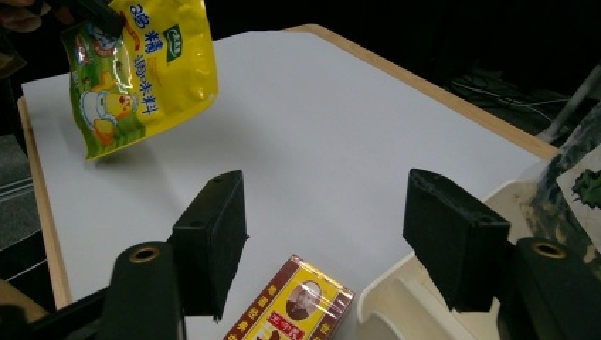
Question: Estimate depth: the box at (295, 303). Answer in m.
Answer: 0.226 meters.

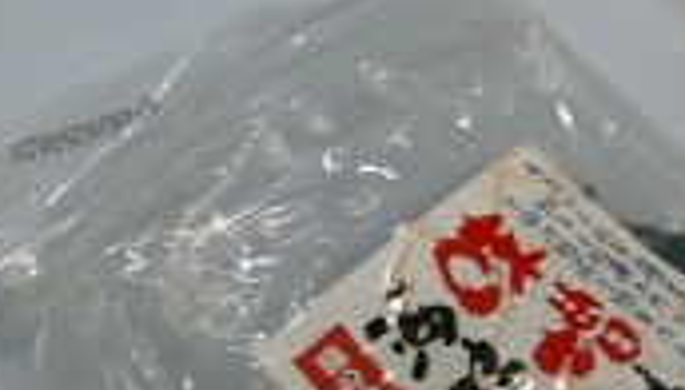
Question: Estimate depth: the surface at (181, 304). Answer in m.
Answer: 0.198 meters.

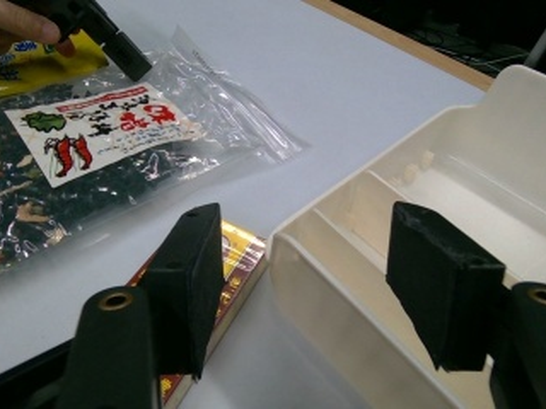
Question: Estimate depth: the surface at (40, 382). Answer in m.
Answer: 0.061 meters.

